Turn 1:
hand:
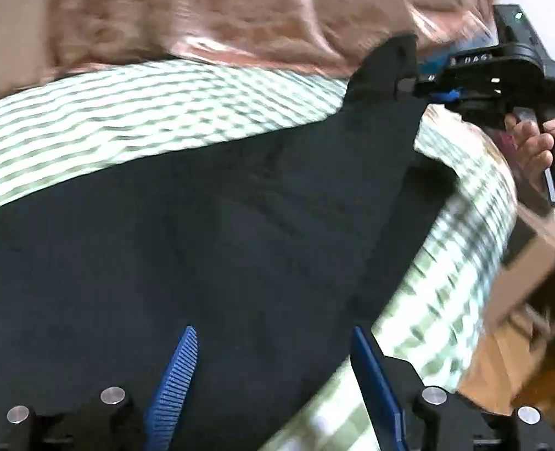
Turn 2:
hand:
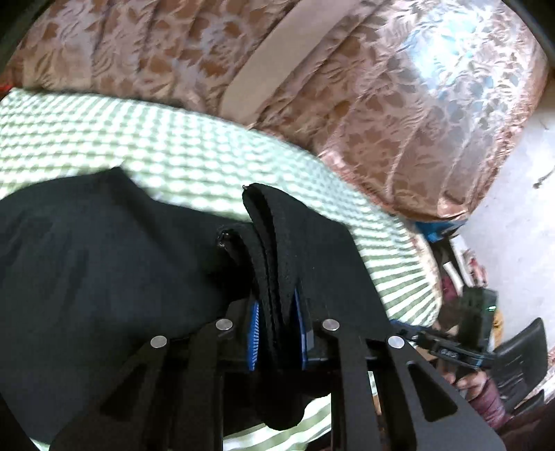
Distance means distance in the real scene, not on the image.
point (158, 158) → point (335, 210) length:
37 cm.
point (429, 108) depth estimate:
40 cm.
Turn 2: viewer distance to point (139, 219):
16 cm.
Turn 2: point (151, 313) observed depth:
14 cm.
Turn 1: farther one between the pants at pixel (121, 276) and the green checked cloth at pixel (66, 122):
The green checked cloth.
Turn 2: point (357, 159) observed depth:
58 cm.
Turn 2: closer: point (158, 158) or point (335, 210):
Point (158, 158).
